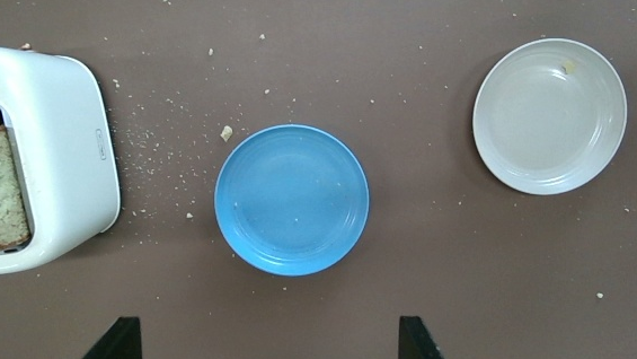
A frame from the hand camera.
Drag the toaster horizontally toward the nearest side edge of the frame. Which of its sides is at the front, right or left?
A. right B. left
-> B
Gripper's leading side when heading for the toaster, camera view: right or left?
A. right B. left
-> B
